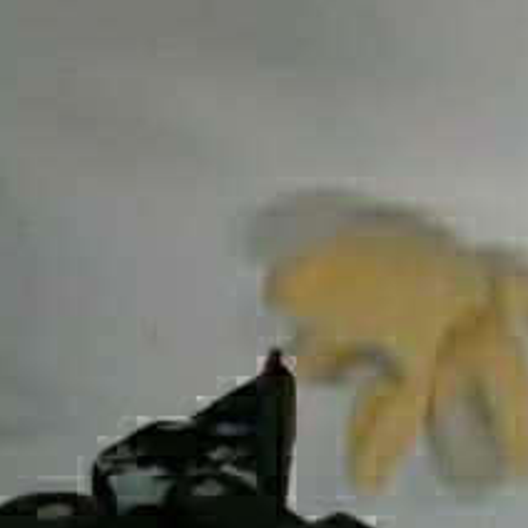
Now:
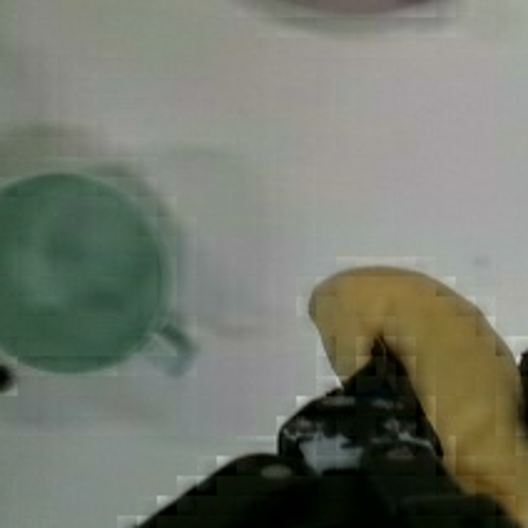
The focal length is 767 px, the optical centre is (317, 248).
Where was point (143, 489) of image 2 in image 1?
out of view
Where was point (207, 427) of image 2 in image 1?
out of view
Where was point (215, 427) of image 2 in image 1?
out of view
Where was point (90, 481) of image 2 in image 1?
out of view
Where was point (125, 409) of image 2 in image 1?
out of view
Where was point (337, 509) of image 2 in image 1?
on the gripper
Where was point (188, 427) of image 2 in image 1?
out of view
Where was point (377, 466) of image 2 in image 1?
on the gripper
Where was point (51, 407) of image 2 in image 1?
out of view
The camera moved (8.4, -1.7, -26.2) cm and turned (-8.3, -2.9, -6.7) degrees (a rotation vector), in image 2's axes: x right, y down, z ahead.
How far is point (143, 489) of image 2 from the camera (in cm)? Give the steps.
Match in image 1: out of view, so can't triangulate
Depth ~ 50.0 cm
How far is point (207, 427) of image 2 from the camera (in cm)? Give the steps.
Match in image 1: out of view, so can't triangulate
Depth ~ 50.2 cm
